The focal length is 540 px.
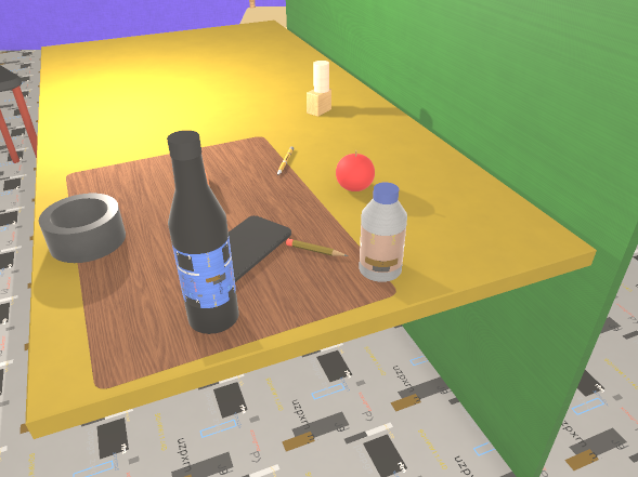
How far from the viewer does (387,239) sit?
645 millimetres

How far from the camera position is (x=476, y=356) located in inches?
46.29

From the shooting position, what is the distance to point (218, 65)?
1.40 meters

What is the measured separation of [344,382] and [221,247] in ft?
2.88

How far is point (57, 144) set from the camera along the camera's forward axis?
1023 mm

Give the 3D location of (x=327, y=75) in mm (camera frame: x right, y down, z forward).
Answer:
(18, -332, 1087)

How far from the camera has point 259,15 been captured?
253.3 centimetres

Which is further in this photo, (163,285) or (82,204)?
(82,204)

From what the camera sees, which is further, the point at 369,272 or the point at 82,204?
the point at 82,204

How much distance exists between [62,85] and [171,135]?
3.144ft

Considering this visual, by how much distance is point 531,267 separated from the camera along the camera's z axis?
0.71 meters

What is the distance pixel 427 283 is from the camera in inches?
26.80

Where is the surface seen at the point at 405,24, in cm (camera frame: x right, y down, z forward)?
(18.3, -45.2, 113.2)

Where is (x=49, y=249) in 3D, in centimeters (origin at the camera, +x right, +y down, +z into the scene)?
(-37.0, 1.5, 72.9)

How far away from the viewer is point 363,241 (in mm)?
667

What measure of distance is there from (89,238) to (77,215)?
0.09m

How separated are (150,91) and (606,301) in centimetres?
103.4

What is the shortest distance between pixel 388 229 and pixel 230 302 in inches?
8.00

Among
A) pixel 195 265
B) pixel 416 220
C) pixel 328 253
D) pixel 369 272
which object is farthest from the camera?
pixel 416 220

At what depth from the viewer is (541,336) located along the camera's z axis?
37.71 inches

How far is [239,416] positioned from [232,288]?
761 mm

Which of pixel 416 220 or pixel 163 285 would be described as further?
pixel 416 220

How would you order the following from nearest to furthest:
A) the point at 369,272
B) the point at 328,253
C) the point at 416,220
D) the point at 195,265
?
1. the point at 195,265
2. the point at 369,272
3. the point at 328,253
4. the point at 416,220
